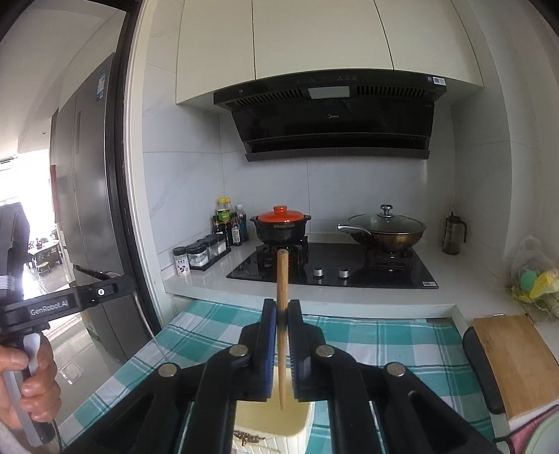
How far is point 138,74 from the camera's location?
598 mm

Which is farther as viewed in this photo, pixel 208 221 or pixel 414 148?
pixel 208 221

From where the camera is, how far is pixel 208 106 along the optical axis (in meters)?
0.967

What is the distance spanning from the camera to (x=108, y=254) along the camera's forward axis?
83.2 cm

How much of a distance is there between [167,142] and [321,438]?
106.3 centimetres

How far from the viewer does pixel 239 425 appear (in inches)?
8.49

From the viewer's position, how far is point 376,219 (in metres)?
0.805

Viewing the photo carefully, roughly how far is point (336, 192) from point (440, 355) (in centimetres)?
87.9

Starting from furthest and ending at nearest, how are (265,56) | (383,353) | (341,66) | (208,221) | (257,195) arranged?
(257,195) > (208,221) > (265,56) > (341,66) > (383,353)

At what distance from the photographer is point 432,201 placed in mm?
972

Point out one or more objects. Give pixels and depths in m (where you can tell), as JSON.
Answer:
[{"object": "red-lidded pot", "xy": [281, 225], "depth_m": 0.873}, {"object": "wooden cutting board", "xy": [516, 359]}, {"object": "gas hob", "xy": [333, 270], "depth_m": 0.821}, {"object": "wooden chopstick", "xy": [283, 273]}, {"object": "lidded wok", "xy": [385, 229], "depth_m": 0.723}]

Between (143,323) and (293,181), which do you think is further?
(293,181)

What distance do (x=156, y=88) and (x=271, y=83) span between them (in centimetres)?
47.0

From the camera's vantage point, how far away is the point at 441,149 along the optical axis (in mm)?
899

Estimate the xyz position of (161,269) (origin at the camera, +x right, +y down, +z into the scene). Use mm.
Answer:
(-467, 161, 813)

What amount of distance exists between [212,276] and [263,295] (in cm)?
26.5

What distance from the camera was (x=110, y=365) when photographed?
1.311m

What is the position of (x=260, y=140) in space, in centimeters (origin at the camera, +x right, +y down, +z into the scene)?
(-9.0, -40.9, 103.5)
